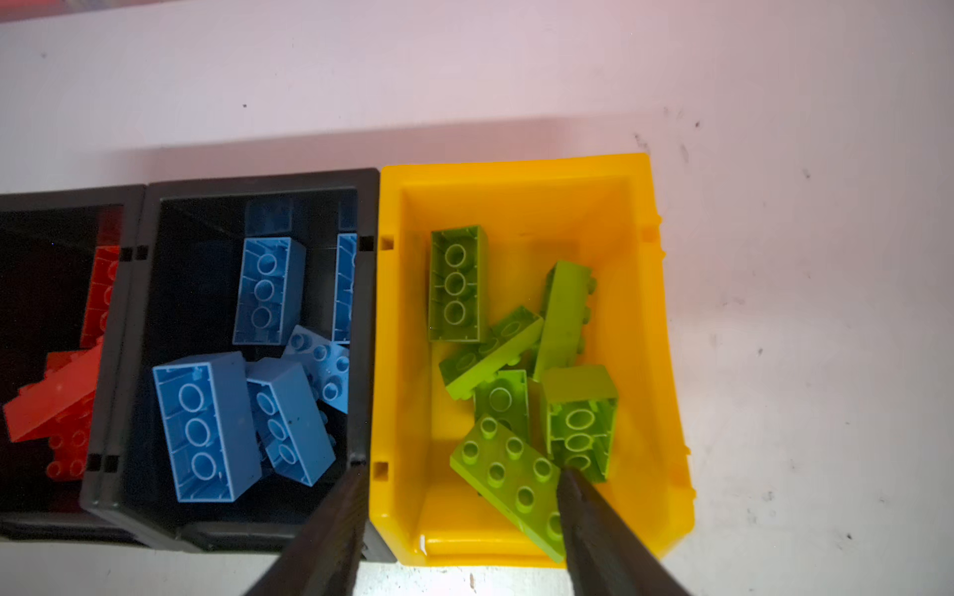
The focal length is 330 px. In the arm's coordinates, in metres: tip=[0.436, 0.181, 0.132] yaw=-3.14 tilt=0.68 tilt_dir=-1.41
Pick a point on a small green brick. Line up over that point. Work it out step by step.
Small green brick: pixel (468, 369)
Where the gripper would land: (474, 432)
Gap right in the image ≈ -0.002 m
Gap up in the image ≈ 0.030 m
Image right, in the arm's axes = (cos(yaw), sin(yaw)) = (cos(-3.14), sin(-3.14)) = (-1.000, -0.002)
Image up, in the arm's axes = (-sin(yaw), cos(yaw)) = (0.002, -1.000)
Move = gap right × image right + gap up × image up = -0.002 × (-1.000, -0.002) + 0.030 × (0.002, -1.000) = (0.002, -0.030) m
New position = tip + move = (0.436, 0.181) + (0.002, -0.030) = (0.438, 0.151) m
Distance to move = √(0.002² + (-0.030)²) = 0.030 m
Lined up to begin with (within 0.02 m)? 0.030 ≥ 0.02, so no
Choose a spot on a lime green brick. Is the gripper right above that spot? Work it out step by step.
Lime green brick: pixel (581, 398)
Where the gripper would land: (474, 432)
Gap right in the image ≈ 0.050 m
Gap up in the image ≈ 0.018 m
Image right, in the arm's axes = (cos(yaw), sin(yaw)) = (cos(-3.14), sin(-3.14)) = (-1.000, -0.002)
Image up, in the arm's axes = (-sin(yaw), cos(yaw)) = (0.002, -1.000)
Move = gap right × image right + gap up × image up = 0.050 × (-1.000, -0.002) + 0.018 × (0.002, -1.000) = (-0.050, -0.018) m
New position = tip + move = (0.436, 0.181) + (-0.050, -0.018) = (0.386, 0.163) m
Distance to move = √((-0.050)² + (-0.018)²) = 0.053 m
Lined up (within 0.02 m)? 0.053 ≥ 0.02, so no
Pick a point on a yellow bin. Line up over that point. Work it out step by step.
Yellow bin: pixel (571, 209)
Where the gripper would land: (474, 432)
Gap right in the image ≈ 0.053 m
Gap up in the image ≈ 0.107 m
Image right, in the arm's axes = (cos(yaw), sin(yaw)) = (cos(-3.14), sin(-3.14)) = (-1.000, -0.002)
Image up, in the arm's axes = (-sin(yaw), cos(yaw)) = (0.002, -1.000)
Move = gap right × image right + gap up × image up = 0.053 × (-1.000, -0.002) + 0.107 × (0.002, -1.000) = (-0.053, -0.107) m
New position = tip + move = (0.436, 0.181) + (-0.053, -0.107) = (0.383, 0.074) m
Distance to move = √((-0.053)² + (-0.107)²) = 0.119 m
Lined up to begin with (within 0.02 m)? 0.119 ≥ 0.02, so no
